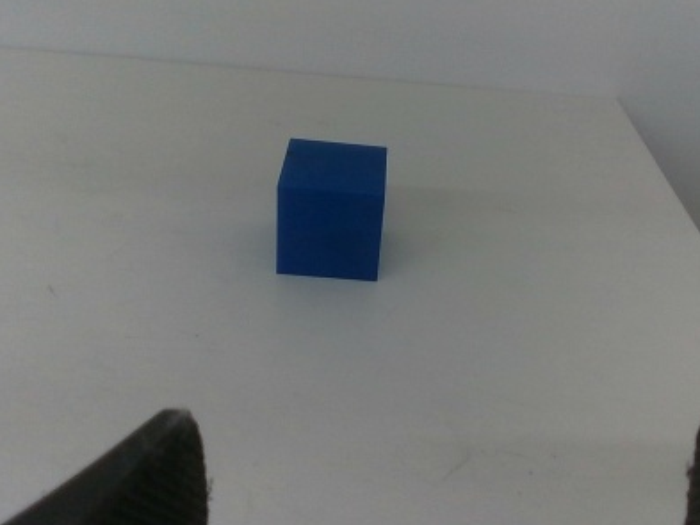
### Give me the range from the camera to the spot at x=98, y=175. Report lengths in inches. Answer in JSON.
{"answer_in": 18}

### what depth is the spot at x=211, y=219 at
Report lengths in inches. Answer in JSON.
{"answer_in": 17}

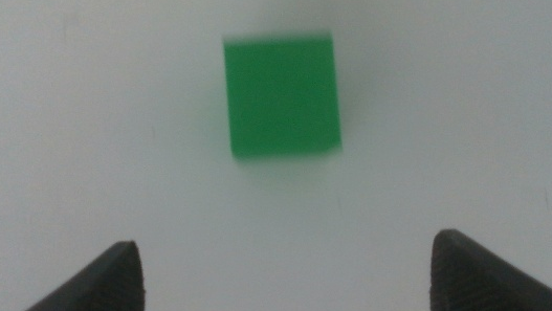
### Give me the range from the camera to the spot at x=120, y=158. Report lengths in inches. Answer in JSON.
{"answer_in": 10}

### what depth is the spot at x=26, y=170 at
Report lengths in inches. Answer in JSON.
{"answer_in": 10}

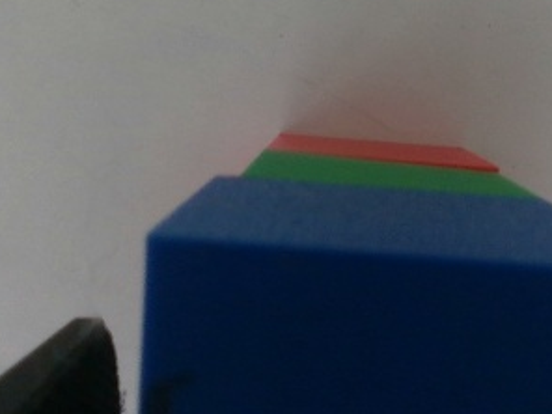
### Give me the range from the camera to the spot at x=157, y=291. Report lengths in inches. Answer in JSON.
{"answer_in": 4}

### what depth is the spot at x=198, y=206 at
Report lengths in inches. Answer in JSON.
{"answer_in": 5}

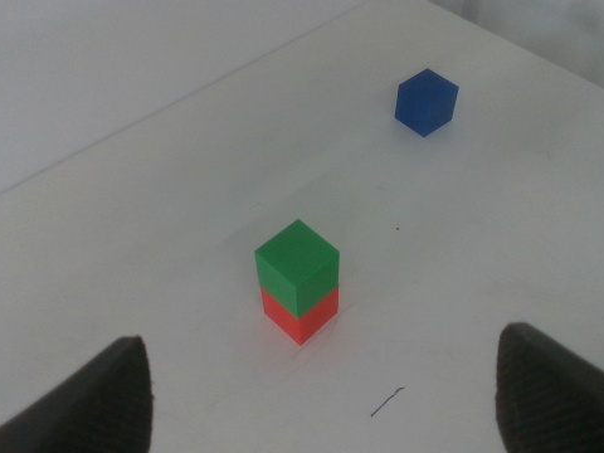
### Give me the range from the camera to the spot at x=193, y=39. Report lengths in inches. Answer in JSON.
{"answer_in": 29}

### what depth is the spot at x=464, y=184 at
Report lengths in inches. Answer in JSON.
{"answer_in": 26}

